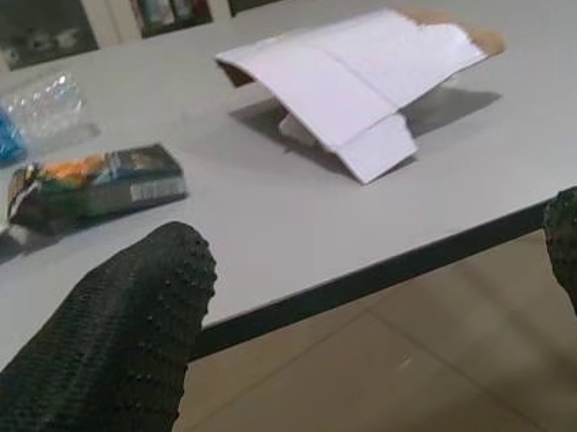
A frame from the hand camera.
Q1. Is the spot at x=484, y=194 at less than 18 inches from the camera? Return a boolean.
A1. True

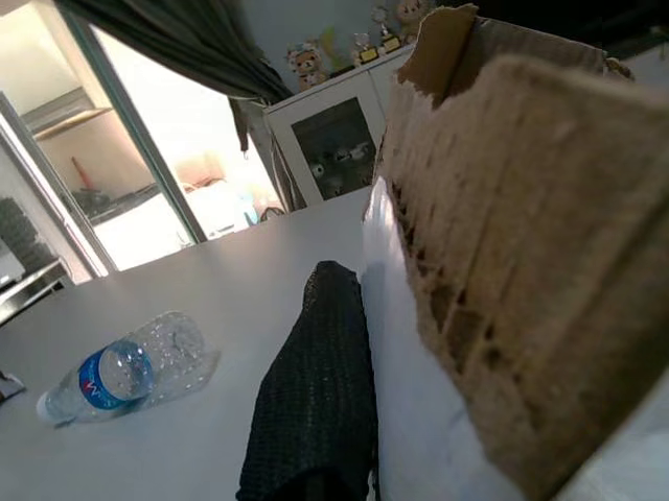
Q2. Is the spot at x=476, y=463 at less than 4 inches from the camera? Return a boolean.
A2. True

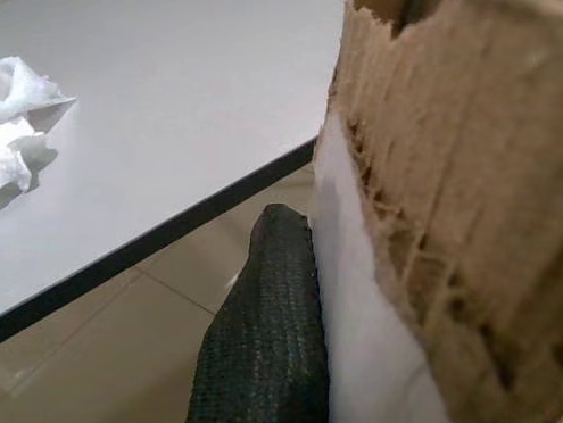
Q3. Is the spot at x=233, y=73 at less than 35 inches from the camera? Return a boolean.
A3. True

